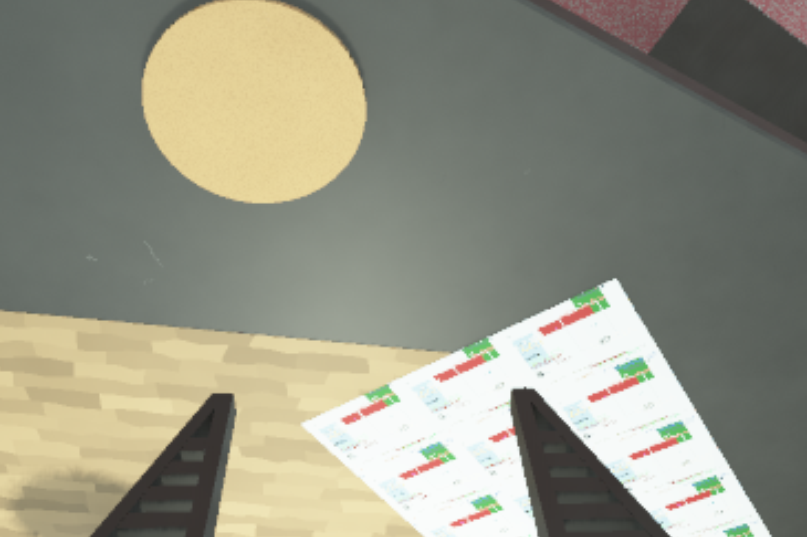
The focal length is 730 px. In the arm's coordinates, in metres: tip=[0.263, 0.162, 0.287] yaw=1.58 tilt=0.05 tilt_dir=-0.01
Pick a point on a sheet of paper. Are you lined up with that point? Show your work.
Sheet of paper: at (469, 451)
Going straight down, the gripper lands at: (366, 58)
Error right in the image: about 0.063 m
Error up in the image: about -0.270 m
Image right, in the arm's axes = (cos(yaw), sin(yaw)) = (cos(1.58), sin(1.58)) = (-0.009, 1.000)
Image up, in the arm's axes = (-sin(yaw), cos(yaw)) = (-1.000, -0.009)
Move = error right * image right + error up * image up = 0.063 * (-0.009, 1.000) + (-0.270) * (-1.000, -0.009) = (0.269, 0.065) m
New position = tip + move = (0.263, 0.162) + (0.269, 0.065) = (0.532, 0.227) m
Distance to move = sqrt(0.269^2 + 0.065^2) = 0.277 m
Lined up (within 0.02 m)? 0.277 >= 0.02, so no
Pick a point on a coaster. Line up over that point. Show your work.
Coaster: at (253, 100)
Going straight down, the gripper lands at: (366, 58)
Error right in the image: about -0.051 m
Error up in the image: about -0.018 m
Image right, in the arm's axes = (cos(yaw), sin(yaw)) = (cos(1.58), sin(1.58)) = (-0.009, 1.000)
Image up, in the arm's axes = (-sin(yaw), cos(yaw)) = (-1.000, -0.009)
Move = error right * image right + error up * image up = -0.051 * (-0.009, 1.000) + (-0.018) * (-1.000, -0.009) = (0.018, -0.051) m
New position = tip + move = (0.263, 0.162) + (0.018, -0.051) = (0.281, 0.111) m
Distance to move = sqrt(0.018^2 + (-0.051)^2) = 0.054 m
Lined up already (within 0.02 m)? 0.054 >= 0.02, so no
